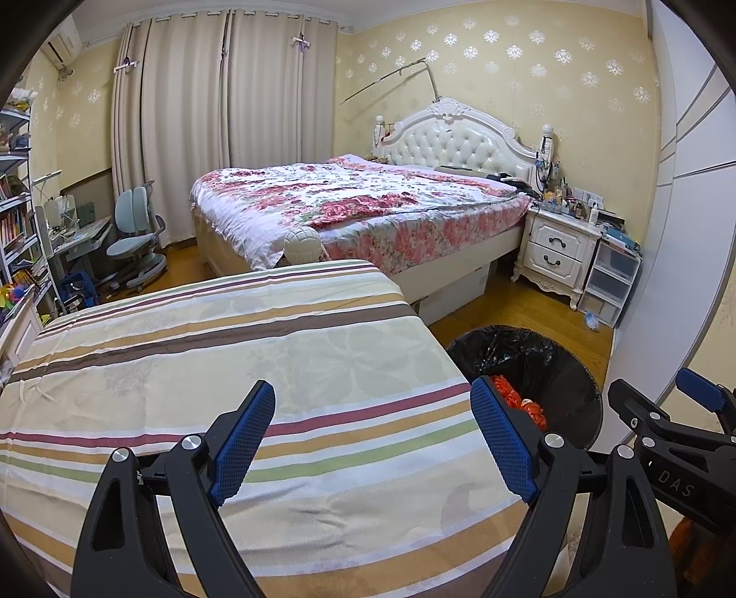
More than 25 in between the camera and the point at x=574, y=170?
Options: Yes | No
Yes
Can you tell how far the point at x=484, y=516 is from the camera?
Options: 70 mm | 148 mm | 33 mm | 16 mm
148 mm
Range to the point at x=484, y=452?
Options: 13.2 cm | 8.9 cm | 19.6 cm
19.6 cm
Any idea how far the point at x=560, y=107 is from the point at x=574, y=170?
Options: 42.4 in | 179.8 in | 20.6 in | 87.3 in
20.6 in
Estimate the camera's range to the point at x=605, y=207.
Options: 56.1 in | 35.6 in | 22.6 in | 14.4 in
56.1 in
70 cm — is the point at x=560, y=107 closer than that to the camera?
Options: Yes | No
No
